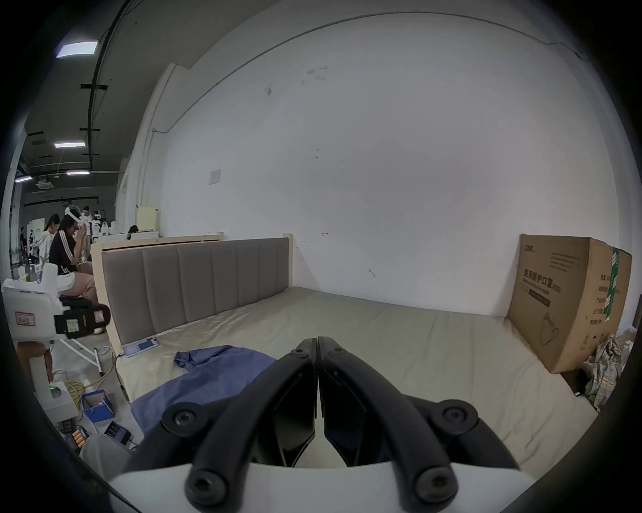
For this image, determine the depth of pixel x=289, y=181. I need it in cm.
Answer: About 135.8 cm from the camera.
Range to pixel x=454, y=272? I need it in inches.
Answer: Estimated at 35.6 in.
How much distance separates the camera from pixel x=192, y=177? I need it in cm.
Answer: 211.8 cm.
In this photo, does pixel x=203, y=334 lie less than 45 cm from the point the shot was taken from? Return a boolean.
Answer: false
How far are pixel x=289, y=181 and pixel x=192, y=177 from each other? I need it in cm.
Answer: Roughly 182.0 cm in a straight line.
